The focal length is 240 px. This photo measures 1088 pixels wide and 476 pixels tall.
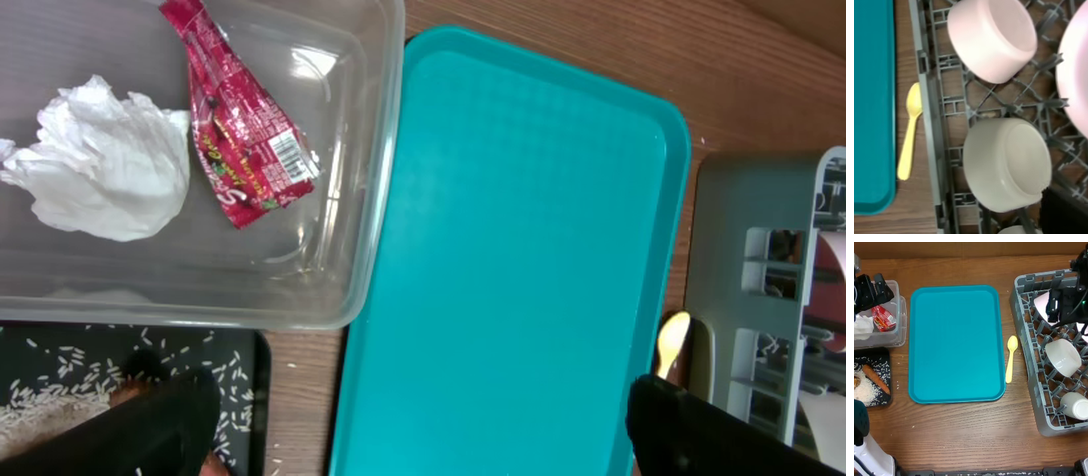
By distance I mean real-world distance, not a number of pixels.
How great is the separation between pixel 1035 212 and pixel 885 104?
28.7 cm

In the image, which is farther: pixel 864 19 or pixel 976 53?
pixel 864 19

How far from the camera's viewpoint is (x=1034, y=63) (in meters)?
0.37

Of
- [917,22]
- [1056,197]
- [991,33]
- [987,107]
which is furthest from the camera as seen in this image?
[987,107]

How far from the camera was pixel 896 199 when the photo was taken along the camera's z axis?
398 millimetres

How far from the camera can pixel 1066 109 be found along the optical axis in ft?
0.99

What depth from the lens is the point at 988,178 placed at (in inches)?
10.60

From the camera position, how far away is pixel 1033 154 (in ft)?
0.98

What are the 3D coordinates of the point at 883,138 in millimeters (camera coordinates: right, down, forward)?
(-145, 36, 392)

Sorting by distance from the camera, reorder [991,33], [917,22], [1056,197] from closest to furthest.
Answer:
[1056,197]
[991,33]
[917,22]

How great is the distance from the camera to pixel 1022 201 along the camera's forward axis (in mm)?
274

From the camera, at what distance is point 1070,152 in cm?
37.1

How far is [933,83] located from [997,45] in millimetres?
101

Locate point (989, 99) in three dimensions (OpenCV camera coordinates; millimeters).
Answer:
(27, -28, 379)

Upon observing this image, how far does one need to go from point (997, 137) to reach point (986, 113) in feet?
0.35

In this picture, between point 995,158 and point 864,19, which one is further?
point 864,19

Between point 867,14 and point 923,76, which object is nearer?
point 923,76

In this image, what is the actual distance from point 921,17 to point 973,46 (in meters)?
0.09

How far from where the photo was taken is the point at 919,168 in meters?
0.40

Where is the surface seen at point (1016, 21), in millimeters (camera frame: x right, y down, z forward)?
(52, -110, 287)

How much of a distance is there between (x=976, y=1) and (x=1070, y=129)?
22.5cm

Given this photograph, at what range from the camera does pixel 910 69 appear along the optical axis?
15.38 inches

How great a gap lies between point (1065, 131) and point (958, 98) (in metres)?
0.16
